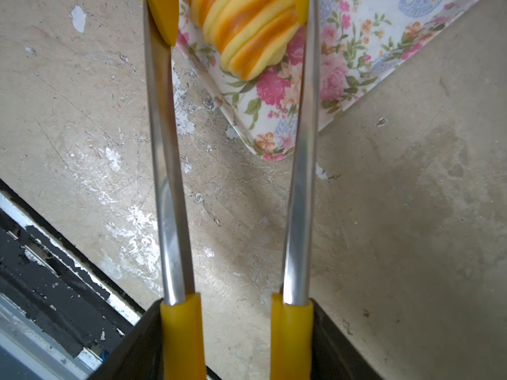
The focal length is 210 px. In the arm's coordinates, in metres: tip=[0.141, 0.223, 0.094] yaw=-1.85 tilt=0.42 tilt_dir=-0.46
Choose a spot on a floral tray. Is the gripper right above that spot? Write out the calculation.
Floral tray: pixel (374, 33)
Going straight down, the gripper lands at: (225, 247)
Gap right in the picture ≈ 0.120 m
Gap up in the picture ≈ 0.168 m
Picture right, in the arm's axes = (cos(yaw), sin(yaw)) = (cos(-1.85), sin(-1.85)) = (-0.276, -0.961)
Picture up, in the arm's axes = (-sin(yaw), cos(yaw)) = (0.961, -0.276)
Move = gap right × picture right + gap up × picture up = 0.120 × (-0.276, -0.961) + 0.168 × (0.961, -0.276) = (0.128, -0.162) m
Target = tip + move = (0.141, 0.223) + (0.128, -0.162) = (0.269, 0.061) m
Distance to move = √(0.128² + (-0.162)²) = 0.206 m
Lined up (within 0.02 m)? 0.206 ≥ 0.02, so no
